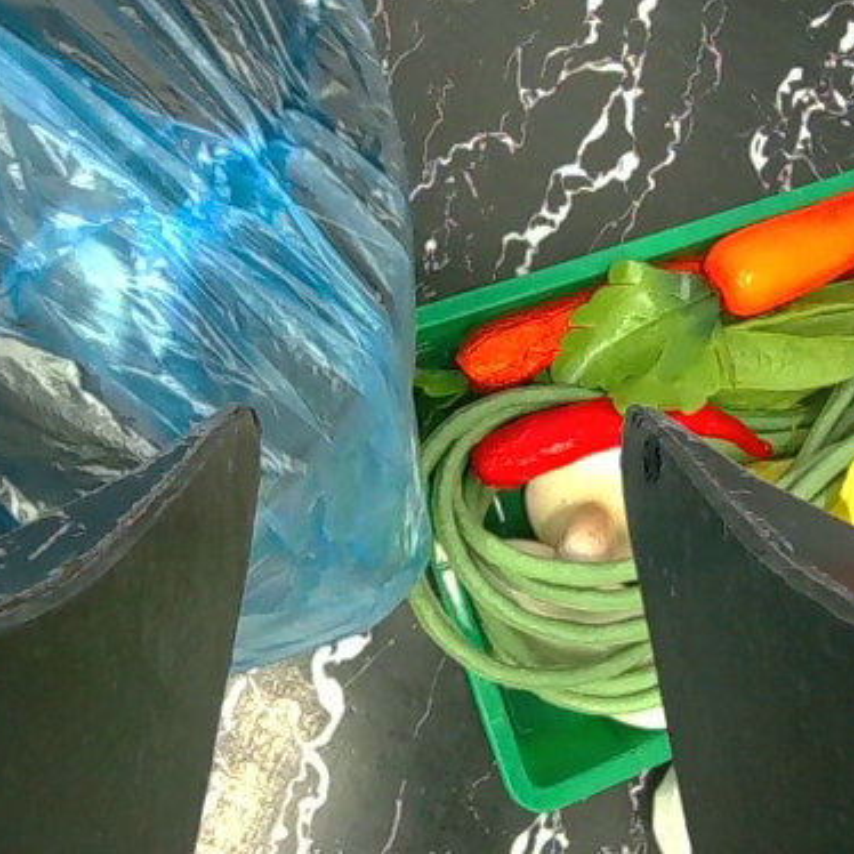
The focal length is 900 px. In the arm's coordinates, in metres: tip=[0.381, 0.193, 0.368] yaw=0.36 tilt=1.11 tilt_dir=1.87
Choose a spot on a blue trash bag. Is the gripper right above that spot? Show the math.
Blue trash bag: pixel (62, 158)
Spot straight below the gripper: (373, 502)
Error right in the image ≈ -0.087 m
Error up in the image ≈ 0.071 m
Image right, in the arm's axes = (cos(yaw), sin(yaw)) = (cos(0.36), sin(0.36)) = (0.936, 0.352)
Image up, in the arm's axes = (-sin(yaw), cos(yaw)) = (-0.352, 0.936)
Move = error right * image right + error up * image up = -0.087 * (0.936, 0.352) + 0.071 * (-0.352, 0.936) = (-0.106, 0.036) m
New position = tip + move = (0.381, 0.193) + (-0.106, 0.036) = (0.275, 0.229) m
Distance to move = sqrt((-0.106)^2 + 0.036^2) = 0.112 m
Lined up (within 0.02 m)? 0.112 >= 0.02, so no
